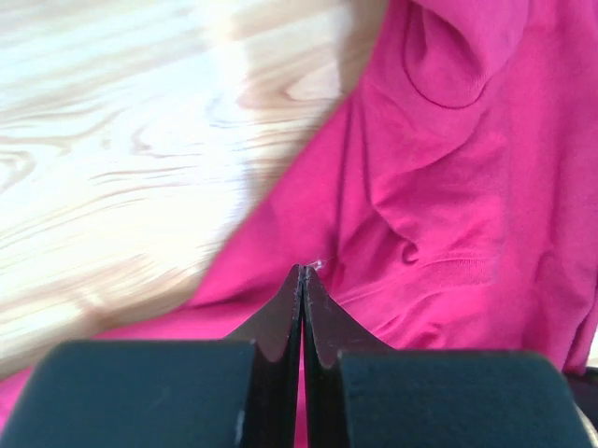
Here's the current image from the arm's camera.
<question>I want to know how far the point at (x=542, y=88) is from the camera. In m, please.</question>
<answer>0.169 m.</answer>
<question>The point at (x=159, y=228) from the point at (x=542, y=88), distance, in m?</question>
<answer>Somewhere around 0.202 m.</answer>
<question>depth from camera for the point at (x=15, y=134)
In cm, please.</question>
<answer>The camera is 16.6 cm from the point at (x=15, y=134).</answer>
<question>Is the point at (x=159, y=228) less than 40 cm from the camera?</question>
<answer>Yes.</answer>
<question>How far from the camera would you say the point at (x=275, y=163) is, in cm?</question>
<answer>18.1 cm or so.</answer>
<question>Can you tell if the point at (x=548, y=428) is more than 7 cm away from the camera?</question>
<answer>No.</answer>
